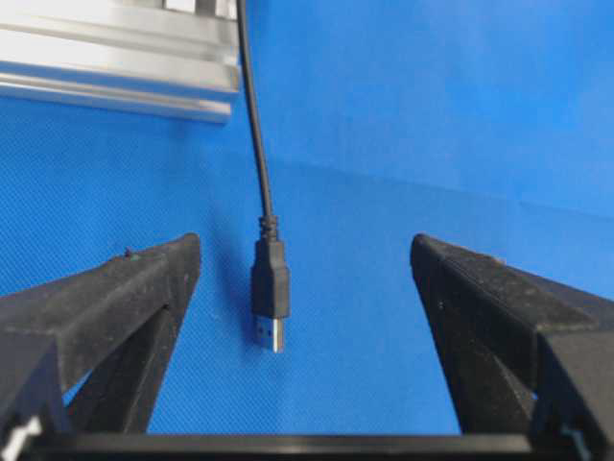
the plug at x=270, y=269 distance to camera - 20.9 centimetres
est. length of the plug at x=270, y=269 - 4.6 centimetres
